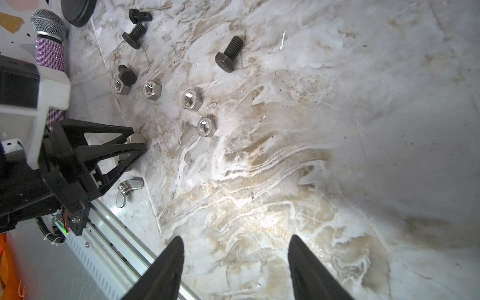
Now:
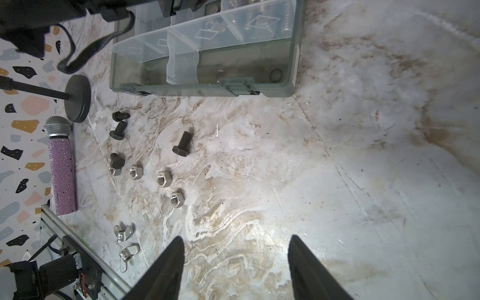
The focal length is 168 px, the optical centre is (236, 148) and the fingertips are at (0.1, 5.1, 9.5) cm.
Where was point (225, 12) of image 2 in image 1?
out of view
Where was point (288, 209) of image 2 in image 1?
[374, 149]
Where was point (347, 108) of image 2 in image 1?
out of view
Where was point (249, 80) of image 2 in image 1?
out of view
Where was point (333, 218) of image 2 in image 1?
[446, 165]
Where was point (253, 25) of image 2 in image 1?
out of view
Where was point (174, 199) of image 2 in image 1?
[204, 125]
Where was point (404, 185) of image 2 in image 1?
out of view
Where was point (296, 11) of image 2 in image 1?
out of view
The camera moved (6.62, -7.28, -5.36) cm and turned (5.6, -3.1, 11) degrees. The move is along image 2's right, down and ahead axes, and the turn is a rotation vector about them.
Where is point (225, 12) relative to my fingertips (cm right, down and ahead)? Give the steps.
Match in image 1: out of view, so can't triangulate
Estimated depth: about 16.3 cm
Right of the camera: about -1.1 cm
Down from the camera: about -12.3 cm
Offset = (right, down, depth) - fingertips = (-1.1, -12.3, 16.3) - (0.1, 5.1, 9.5) = (-1.2, -17.4, 6.8) cm
Would closing now pinch that exact spot? no
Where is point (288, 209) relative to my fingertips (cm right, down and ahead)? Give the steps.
Match in image 1: (374, 149)
Lens distortion: small
Without the rotation = (374, 149) rotated by (-5.6, 3.1, -11) degrees = (389, 137)
Shift in x = 389 - 288 = 101 px
Pixels from centre = 389 - 236 = 153 px
Depth = (focal length * move right - pixels from centre * move ahead) / shift = (168 * 6.62 - 153 * (-5.36)) / 101 = (1112.16 - (-820.08)) / 101 = 1932.24 / 101 = 19.1 cm
Right of the camera: about 5.9 cm
Down from the camera: about 6.4 cm
Offset = (right, down, depth) - fingertips = (5.9, 6.4, 19.1) - (0.1, 5.1, 9.5) = (5.8, 1.3, 9.6) cm
Would closing now pinch that exact spot? no
